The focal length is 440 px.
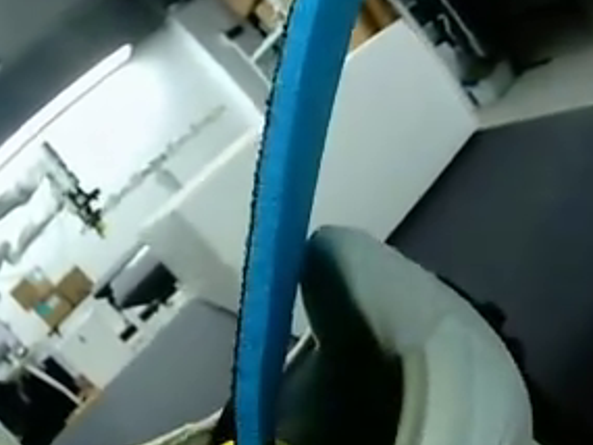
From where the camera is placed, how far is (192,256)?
1.331ft

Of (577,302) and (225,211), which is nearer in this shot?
(577,302)

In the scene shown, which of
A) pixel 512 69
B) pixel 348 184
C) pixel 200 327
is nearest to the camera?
pixel 348 184

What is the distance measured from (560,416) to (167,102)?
5033mm

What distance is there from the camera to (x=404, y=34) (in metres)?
0.407

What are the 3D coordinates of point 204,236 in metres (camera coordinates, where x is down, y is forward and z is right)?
(0.009, 0.310, -0.065)

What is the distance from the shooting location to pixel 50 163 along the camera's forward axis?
1437mm

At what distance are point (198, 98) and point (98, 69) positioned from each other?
1194 millimetres

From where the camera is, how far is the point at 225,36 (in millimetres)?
4897

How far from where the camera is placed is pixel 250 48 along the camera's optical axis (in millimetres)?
4993

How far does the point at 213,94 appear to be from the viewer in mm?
4920

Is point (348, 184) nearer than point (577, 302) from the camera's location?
No

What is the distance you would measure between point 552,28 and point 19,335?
610.3cm

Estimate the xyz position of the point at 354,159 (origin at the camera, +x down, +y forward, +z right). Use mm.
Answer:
(-54, 368, 49)

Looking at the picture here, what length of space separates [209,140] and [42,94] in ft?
6.513

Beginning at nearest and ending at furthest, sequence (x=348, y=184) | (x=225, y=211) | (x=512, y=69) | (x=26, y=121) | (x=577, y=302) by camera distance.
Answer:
(x=577, y=302) < (x=225, y=211) < (x=348, y=184) < (x=512, y=69) < (x=26, y=121)

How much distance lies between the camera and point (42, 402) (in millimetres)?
3500

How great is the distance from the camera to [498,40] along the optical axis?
123.17 inches

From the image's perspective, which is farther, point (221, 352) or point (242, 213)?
point (221, 352)

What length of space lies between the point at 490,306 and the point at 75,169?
188.46 inches

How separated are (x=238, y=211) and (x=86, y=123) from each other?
15.568ft

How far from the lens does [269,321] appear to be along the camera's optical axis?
0.086m

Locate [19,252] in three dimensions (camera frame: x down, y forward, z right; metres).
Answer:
(0.122, 2.083, -1.515)
